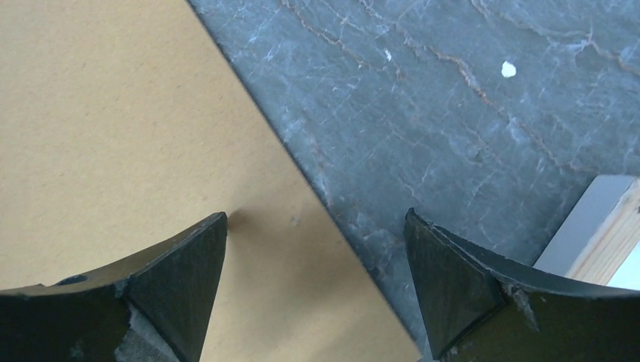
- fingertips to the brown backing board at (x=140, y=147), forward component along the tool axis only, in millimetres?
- 37 mm.
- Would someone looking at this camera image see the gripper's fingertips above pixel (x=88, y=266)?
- Yes.
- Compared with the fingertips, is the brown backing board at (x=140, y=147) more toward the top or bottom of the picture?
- The brown backing board at (x=140, y=147) is nearer the top of the picture than the fingertips.
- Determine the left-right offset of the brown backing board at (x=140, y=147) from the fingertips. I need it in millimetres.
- Probably 90 mm left.
